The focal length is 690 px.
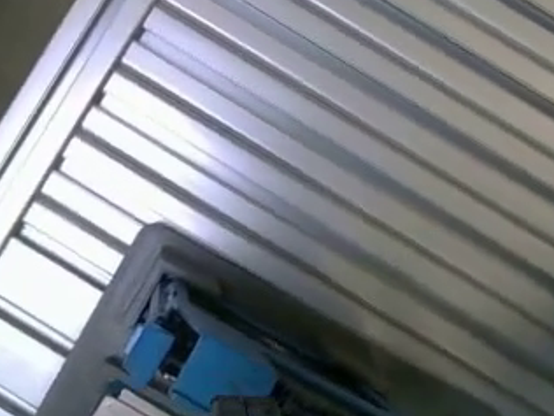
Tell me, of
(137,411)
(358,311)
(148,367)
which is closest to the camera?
(148,367)

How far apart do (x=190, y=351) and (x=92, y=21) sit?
213 millimetres

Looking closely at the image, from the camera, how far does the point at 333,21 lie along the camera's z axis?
0.365 meters

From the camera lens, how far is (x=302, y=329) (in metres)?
0.366

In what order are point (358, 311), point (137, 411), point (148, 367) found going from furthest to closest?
point (358, 311) > point (137, 411) > point (148, 367)

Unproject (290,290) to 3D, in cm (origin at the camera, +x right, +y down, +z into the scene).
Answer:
(0.6, 4.2, 36.5)

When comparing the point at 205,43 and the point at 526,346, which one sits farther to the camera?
the point at 526,346

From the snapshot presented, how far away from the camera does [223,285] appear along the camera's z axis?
0.357m

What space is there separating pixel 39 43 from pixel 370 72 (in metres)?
0.956

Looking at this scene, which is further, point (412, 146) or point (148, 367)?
point (412, 146)

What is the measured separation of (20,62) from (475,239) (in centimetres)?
100.3

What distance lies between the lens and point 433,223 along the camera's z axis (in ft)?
1.225

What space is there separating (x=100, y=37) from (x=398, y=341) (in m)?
0.222

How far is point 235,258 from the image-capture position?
361 millimetres

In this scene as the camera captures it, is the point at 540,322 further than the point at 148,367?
Yes

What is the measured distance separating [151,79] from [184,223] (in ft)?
0.253

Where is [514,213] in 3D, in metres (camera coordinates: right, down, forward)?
(0.123, 0.002, 0.379)

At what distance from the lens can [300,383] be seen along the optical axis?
0.220 meters

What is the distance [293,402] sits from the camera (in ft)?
0.686

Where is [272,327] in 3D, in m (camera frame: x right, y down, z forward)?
(-0.003, 0.060, 0.356)

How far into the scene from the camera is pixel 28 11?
1.165 metres

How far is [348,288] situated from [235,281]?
58mm

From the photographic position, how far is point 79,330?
35.2 cm
